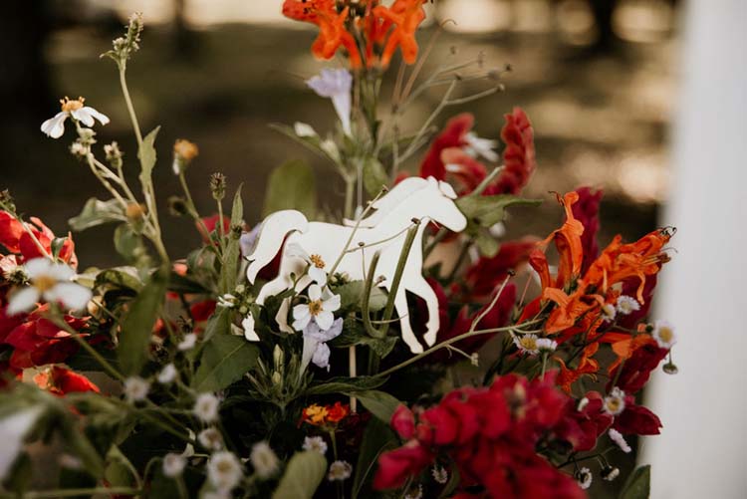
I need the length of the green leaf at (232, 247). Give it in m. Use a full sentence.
At its longest, the green leaf at (232, 247) measures roughly 0.051 meters.

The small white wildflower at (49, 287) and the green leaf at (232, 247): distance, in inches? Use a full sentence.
The distance separating the small white wildflower at (49, 287) and the green leaf at (232, 247) is roughly 4.0 inches.

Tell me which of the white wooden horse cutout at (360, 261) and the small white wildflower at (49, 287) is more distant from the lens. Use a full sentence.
Of the pair the white wooden horse cutout at (360, 261) and the small white wildflower at (49, 287), the one farther out is the white wooden horse cutout.

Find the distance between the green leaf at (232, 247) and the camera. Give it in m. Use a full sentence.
The camera sees the green leaf at (232, 247) at a depth of 0.583 meters.

